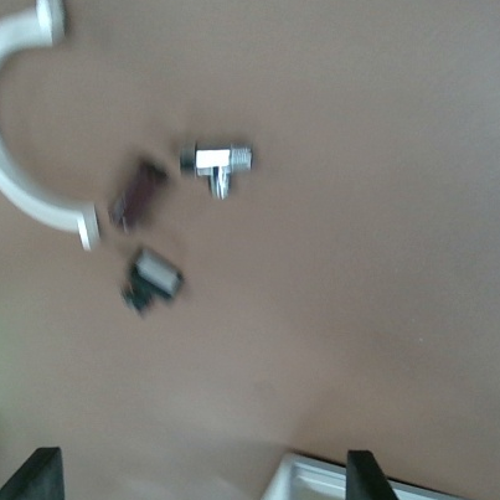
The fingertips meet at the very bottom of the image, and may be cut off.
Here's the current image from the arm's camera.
Determine if the end effector, advanced 9.6 centimeters along its pointing direction, would still be short of the white curved clip. Yes or no? Yes.
Say the move that gets the fingers lined up with the white curved clip. Give it in cm. Round it. 14 to the left, then 24 up
